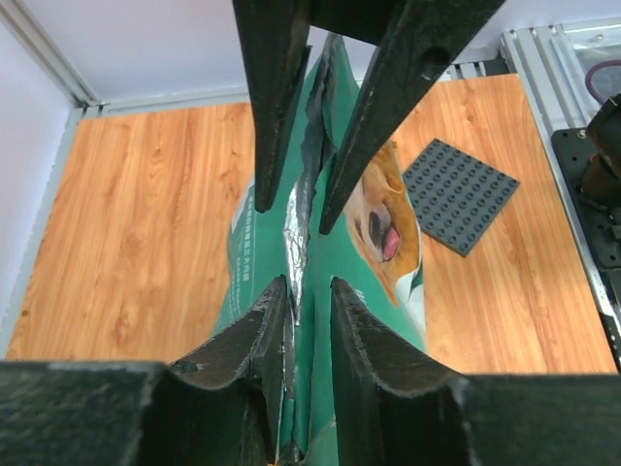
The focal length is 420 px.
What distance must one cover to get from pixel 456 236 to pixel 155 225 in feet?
1.312

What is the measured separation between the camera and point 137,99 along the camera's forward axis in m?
0.749

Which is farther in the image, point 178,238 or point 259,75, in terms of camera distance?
point 178,238

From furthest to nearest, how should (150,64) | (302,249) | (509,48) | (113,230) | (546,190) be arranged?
1. (150,64)
2. (509,48)
3. (113,230)
4. (546,190)
5. (302,249)

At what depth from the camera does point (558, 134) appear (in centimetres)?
55.8

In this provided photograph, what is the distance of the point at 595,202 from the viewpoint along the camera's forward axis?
0.496 meters

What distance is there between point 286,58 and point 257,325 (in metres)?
0.076

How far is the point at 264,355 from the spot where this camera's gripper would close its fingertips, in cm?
6.6

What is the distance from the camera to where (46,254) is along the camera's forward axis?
586 mm

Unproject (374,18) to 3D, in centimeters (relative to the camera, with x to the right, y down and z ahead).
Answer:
(2.3, -7.7, 15.0)

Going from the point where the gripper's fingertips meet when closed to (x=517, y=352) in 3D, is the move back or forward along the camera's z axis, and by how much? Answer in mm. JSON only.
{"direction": "forward", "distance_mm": 296}

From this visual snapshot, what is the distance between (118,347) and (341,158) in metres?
0.466

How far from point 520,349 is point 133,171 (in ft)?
1.876

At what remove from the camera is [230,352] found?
83 mm

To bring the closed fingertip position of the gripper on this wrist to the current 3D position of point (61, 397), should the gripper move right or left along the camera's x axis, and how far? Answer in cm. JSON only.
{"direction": "left", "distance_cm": 1.9}

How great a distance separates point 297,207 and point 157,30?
0.628 metres

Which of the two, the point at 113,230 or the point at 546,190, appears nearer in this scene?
the point at 546,190

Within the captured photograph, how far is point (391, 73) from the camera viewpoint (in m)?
0.119

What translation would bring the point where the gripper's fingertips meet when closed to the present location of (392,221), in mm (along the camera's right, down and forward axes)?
(58, -27, 145)

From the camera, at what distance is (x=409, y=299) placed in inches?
12.39

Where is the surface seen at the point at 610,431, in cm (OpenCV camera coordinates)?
(2.3, 1.5, 3.1)

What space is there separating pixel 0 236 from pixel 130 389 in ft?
2.195

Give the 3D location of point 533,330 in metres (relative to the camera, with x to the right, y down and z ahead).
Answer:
(0.243, 0.107, 0.453)

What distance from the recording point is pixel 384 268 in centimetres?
27.8

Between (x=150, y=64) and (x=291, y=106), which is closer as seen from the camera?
(x=291, y=106)

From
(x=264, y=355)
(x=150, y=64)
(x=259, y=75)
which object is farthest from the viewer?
(x=150, y=64)

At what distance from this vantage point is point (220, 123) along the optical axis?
0.656 meters
